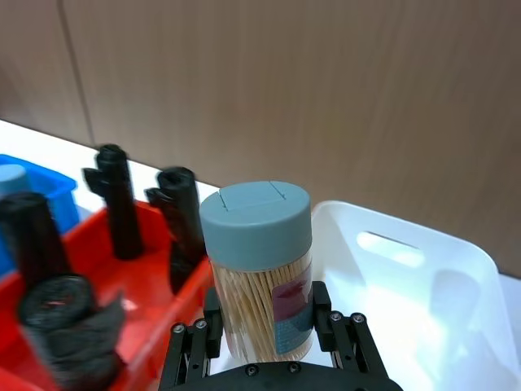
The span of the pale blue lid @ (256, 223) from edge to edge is 4.2 cm.
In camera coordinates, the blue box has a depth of 48.6 cm.
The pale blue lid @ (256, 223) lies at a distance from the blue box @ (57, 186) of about 48.3 cm.
